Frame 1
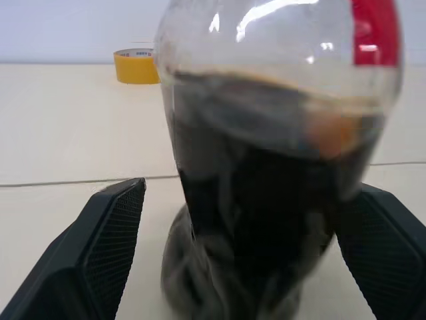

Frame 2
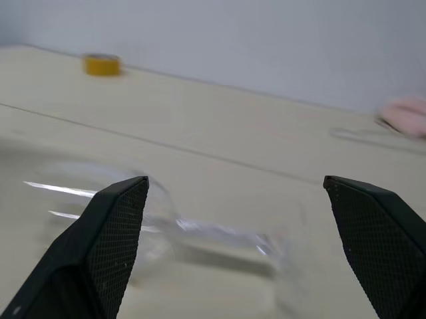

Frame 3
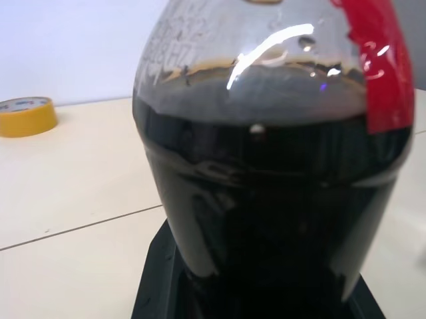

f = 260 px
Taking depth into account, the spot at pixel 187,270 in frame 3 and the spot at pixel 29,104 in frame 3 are 46 centimeters apart.
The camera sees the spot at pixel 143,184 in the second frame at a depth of 10 centimeters.
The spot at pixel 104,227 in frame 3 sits 22 centimeters from the camera.
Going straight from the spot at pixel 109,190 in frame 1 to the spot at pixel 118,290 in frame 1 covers 3 centimeters.
